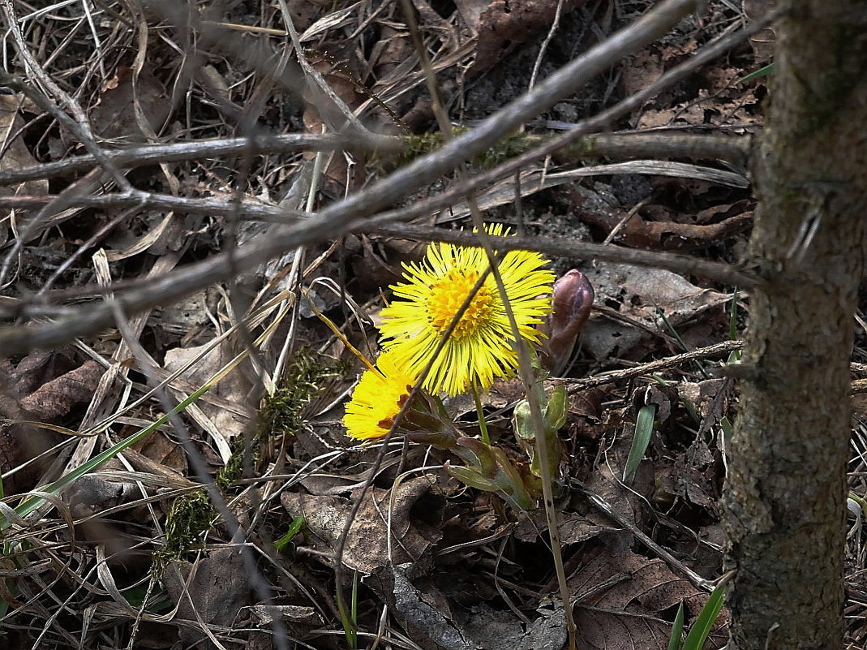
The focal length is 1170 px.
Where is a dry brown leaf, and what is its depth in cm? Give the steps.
Position in the image: (366, 525)
Opposite edges: (289, 513), (441, 534)
Apparent size = sqrt((441 - 289)**2 + (534 - 513)**2) = 153 px
True size ~ 2.7 cm
Distance from the camera = focal length * true size / apparent size = 1170 * 2.7 / 153 = 20.6 cm
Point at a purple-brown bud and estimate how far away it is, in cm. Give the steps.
Position in the image: (566, 320)
Opposite edges: (551, 373), (580, 272)
Apparent size = sqrt((580 - 551)**2 + (373 - 272)**2) = 105 px
True size ~ 1.9 cm
Distance from the camera = focal length * true size / apparent size = 1170 * 1.9 / 105 = 21.2 cm
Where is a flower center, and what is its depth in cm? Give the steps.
Position in the image: (453, 301)
Opposite edges: (457, 269), (461, 340)
Apparent size = sqrt((461 - 457)**2 + (340 - 269)**2) = 71 px
True size ~ 1.2 cm
Distance from the camera = focal length * true size / apparent size = 1170 * 1.2 / 71 = 19.8 cm
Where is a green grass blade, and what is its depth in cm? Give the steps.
Position in the image: (640, 439)
Opposite edges: (628, 479), (651, 404)
Apparent size = sqrt((651 - 628)**2 + (479 - 404)**2) = 78 px
True size ~ 1.4 cm
Distance from the camera = focal length * true size / apparent size = 1170 * 1.4 / 78 = 21.0 cm
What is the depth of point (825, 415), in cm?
14.7
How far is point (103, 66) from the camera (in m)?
0.279
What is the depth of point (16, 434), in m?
0.225
